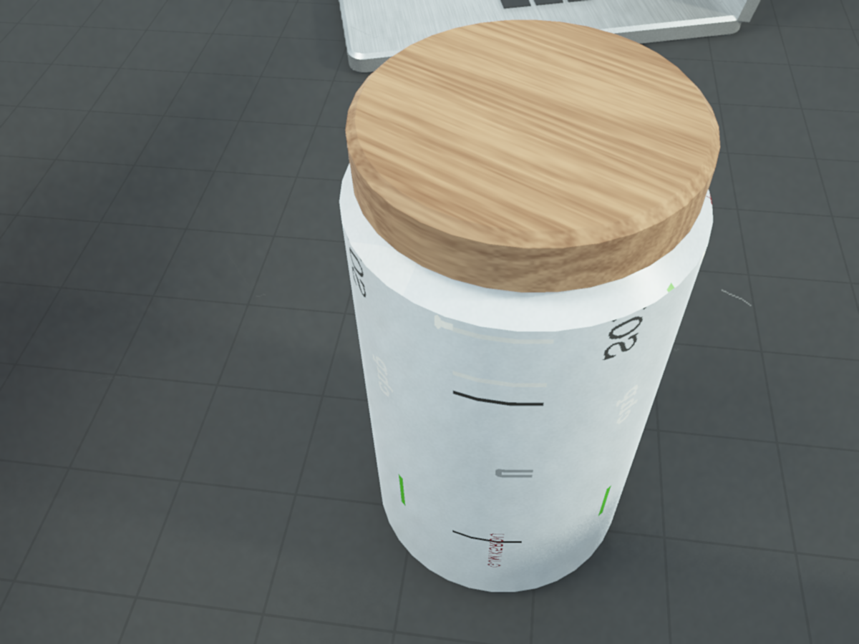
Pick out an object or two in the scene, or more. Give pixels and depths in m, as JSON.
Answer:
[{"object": "jar", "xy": [519, 282], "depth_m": 0.136}]

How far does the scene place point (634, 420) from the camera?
7.24 inches

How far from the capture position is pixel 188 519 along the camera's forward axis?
26.1cm

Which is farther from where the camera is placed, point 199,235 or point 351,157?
point 199,235

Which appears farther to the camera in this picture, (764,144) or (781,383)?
(764,144)

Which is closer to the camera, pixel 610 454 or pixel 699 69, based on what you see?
pixel 610 454

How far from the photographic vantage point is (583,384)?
0.157 m

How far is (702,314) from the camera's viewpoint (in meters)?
0.313

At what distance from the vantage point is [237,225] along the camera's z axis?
1.159 ft

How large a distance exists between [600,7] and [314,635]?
0.370m

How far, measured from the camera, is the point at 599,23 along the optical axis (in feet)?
1.429

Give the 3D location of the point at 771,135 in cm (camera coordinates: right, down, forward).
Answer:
(16.9, -9.2, 38.7)

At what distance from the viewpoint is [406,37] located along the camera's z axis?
430 millimetres

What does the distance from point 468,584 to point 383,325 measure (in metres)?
0.110

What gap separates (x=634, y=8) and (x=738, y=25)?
59 millimetres

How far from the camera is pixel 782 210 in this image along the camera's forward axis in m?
0.352

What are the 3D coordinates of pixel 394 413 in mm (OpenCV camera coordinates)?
(-8, 22, 186)

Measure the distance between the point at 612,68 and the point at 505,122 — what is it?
2.9 centimetres
